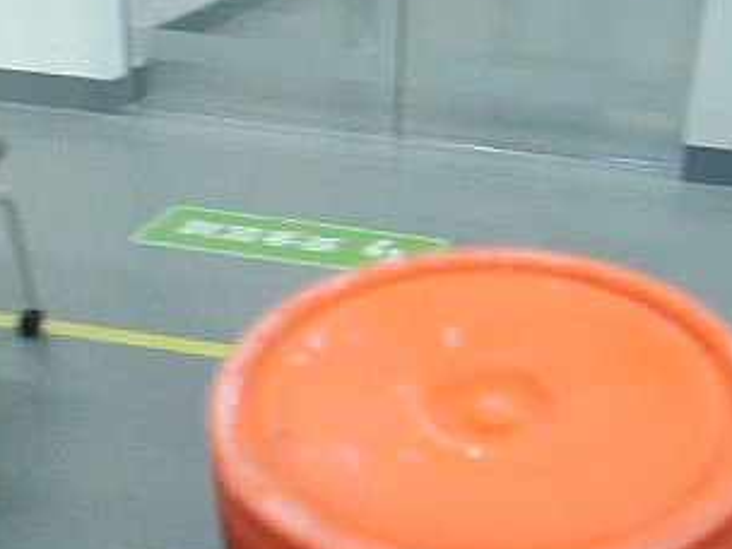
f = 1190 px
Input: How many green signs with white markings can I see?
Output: There is one green sign with white markings.
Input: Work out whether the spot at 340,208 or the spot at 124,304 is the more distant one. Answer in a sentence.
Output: In terms of distance to the camera, between the spot at 340,208 and the spot at 124,304 the larger belongs to the spot at 340,208.
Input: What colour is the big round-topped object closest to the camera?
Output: Bright orange
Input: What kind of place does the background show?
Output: It shows an indoor space with a grey floor, a yellow line and glass panels between white walls.
